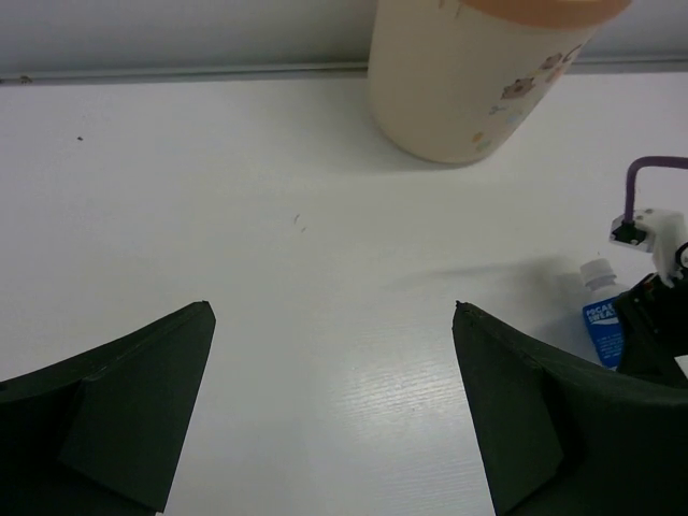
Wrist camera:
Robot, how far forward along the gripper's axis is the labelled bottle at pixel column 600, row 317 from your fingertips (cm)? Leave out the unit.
15.8
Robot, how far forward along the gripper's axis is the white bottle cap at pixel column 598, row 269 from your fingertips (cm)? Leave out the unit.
21.0
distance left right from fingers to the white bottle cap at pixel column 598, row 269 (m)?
right: 0.290
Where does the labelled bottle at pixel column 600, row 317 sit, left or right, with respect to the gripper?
right
